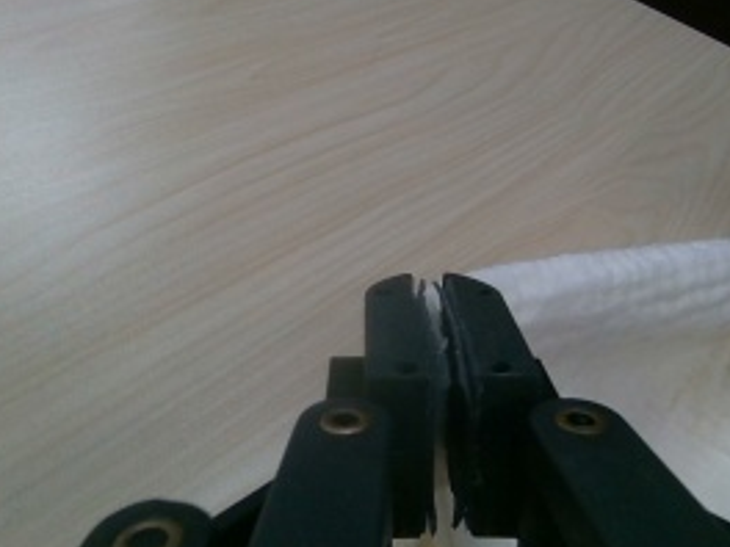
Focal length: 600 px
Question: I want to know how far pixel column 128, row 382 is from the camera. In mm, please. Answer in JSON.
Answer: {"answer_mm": 179}

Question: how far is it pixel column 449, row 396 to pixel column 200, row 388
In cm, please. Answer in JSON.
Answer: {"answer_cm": 11}

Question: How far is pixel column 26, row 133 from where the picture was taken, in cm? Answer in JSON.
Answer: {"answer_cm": 24}

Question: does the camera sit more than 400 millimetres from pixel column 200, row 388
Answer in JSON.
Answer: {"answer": false}

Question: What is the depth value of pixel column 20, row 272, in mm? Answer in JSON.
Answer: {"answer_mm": 199}

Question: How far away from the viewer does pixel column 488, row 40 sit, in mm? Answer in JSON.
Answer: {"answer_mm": 397}

